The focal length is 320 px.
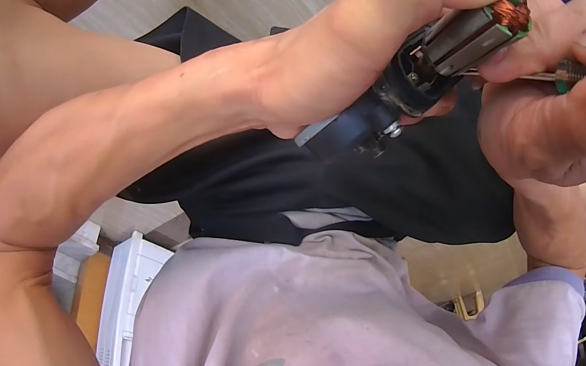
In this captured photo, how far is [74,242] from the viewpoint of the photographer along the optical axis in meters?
1.071

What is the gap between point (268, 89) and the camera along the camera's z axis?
0.118 metres

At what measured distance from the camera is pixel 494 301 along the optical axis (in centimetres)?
26.5

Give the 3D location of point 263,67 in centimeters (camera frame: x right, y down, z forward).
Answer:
(-1.2, -4.5, 11.9)

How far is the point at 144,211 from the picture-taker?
113.9cm

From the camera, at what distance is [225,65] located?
0.124 m

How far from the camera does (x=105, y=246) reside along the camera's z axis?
3.982ft

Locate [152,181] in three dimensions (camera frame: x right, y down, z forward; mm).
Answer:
(-137, 1, 290)

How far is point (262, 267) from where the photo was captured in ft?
0.926

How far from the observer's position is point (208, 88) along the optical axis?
125 millimetres

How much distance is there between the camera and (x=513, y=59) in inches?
3.39
